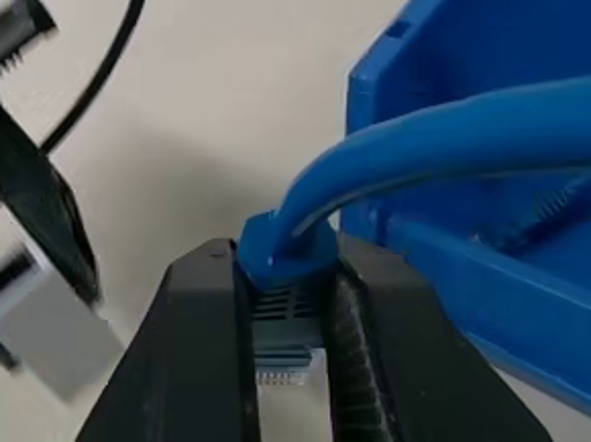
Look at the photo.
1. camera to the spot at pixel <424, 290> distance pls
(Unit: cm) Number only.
8
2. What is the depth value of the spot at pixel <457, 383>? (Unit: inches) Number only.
3
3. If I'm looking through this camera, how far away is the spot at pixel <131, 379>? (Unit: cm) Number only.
7
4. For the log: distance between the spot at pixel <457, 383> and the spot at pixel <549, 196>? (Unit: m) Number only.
0.19
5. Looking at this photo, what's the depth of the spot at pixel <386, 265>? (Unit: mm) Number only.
87
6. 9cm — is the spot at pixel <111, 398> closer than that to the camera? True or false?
true
